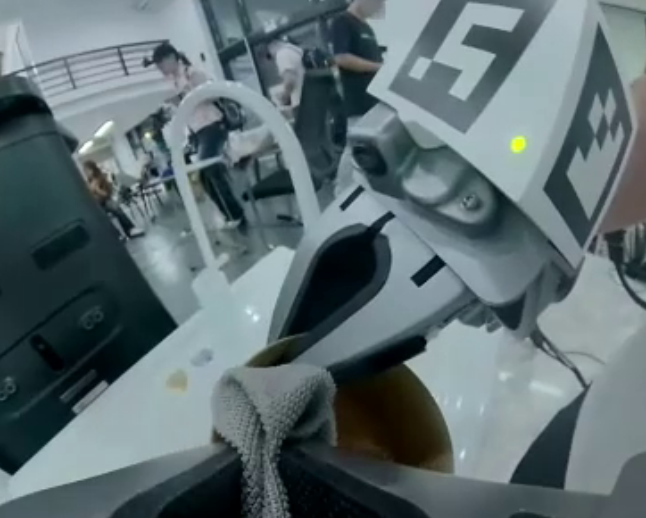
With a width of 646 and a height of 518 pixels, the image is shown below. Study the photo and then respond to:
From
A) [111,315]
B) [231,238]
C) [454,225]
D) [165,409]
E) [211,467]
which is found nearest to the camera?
[211,467]

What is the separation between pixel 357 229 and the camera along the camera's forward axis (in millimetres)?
138

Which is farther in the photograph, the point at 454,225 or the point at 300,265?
the point at 300,265

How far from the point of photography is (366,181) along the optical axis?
0.139m

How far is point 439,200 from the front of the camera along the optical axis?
9.8cm

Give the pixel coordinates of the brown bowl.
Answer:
(400, 422)

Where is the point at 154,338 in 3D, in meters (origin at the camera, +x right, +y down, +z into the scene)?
(-0.407, 0.187, 0.550)

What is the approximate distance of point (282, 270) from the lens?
0.590m

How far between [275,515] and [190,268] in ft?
6.600

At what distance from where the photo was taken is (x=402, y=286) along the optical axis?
111mm

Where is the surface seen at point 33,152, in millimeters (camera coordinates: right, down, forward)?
(-493, -224, 304)

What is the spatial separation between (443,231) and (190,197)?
1.061ft

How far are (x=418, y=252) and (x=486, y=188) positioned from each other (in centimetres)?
3.6

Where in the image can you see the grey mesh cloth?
(275,411)

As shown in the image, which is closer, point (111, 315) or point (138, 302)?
point (111, 315)

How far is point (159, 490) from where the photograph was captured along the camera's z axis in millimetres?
47

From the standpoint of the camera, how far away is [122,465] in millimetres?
221

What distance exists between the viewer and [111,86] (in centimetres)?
372.7

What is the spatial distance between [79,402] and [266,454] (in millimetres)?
617
